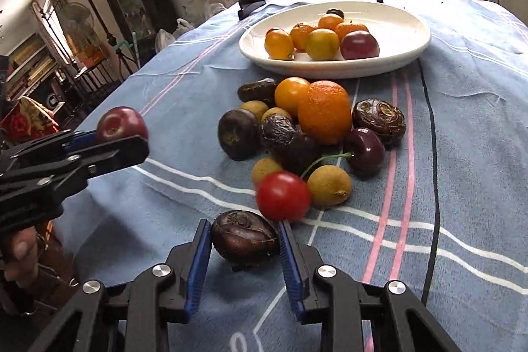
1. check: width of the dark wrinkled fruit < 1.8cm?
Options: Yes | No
No
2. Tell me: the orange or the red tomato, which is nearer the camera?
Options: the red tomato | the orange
the red tomato
